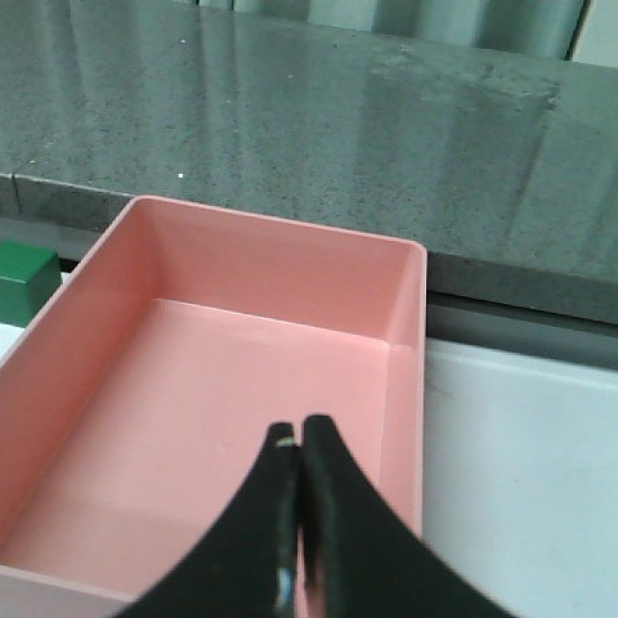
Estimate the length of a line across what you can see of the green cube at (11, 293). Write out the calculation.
Real size ~ 6.5 cm
Opposite edges: (6, 322), (21, 245)
Size in the image = sqrt((21 - 6)**2 + (322 - 245)**2) = 78 px
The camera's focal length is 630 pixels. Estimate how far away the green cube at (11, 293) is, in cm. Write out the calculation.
Depth = focal length * real size / size in the image = 630 * 6.5 / 78 = 52.5 cm
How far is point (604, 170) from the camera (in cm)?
67.6
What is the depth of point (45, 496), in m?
0.398
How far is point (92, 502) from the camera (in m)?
0.398
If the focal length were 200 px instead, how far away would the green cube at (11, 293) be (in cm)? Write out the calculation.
Depth = focal length * real size / size in the image = 200 * 6.5 / 78 = 16.7 cm
